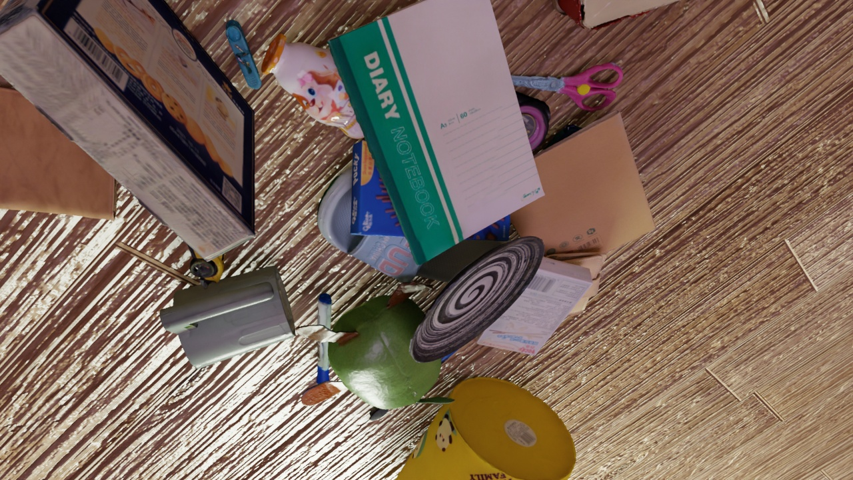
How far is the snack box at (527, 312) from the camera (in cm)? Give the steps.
Opposite edges: (574, 265), (504, 350)
Actual size across the view ~ 13.4 cm
Apparent size = sqrt((574 - 504)**2 + (350 - 265)**2) = 110 px
Focal length ~ 610 px
Depth = focal length * actual size / apparent size = 610 * 13.4 / 110 = 74.3 cm
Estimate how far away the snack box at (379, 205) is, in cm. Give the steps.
Opposite edges: (350, 213), (510, 218)
Actual size across the view ~ 15.1 cm
Apparent size = sqrt((510 - 350)**2 + (218 - 213)**2) = 160 px
Depth = focal length * actual size / apparent size = 610 * 15.1 / 160 = 57.6 cm
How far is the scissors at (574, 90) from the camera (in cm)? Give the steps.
Opposite edges: (514, 86), (622, 71)
Actual size across the view ~ 10.7 cm
Apparent size = sqrt((622 - 514)**2 + (86 - 71)**2) = 109 px
Depth = focal length * actual size / apparent size = 610 * 10.7 / 109 = 59.9 cm
